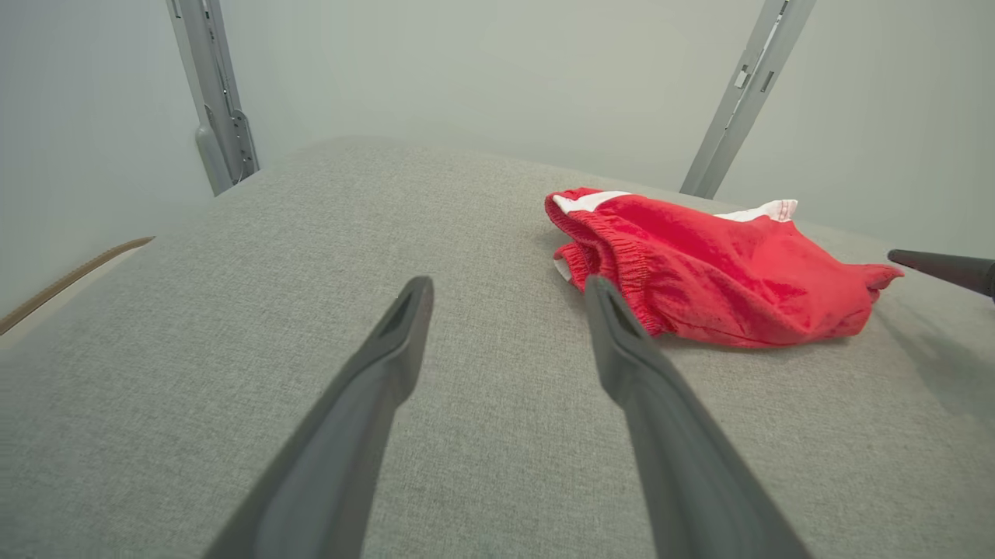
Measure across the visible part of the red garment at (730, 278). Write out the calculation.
True size ≈ 23.7 cm
Edge pixels: (556, 250), (874, 301)
Size in pixels = √((874 - 556)² + (301 - 250)²) = 322 px
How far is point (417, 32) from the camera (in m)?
0.684
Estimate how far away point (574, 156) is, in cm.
77.8
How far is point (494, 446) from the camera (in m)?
0.198
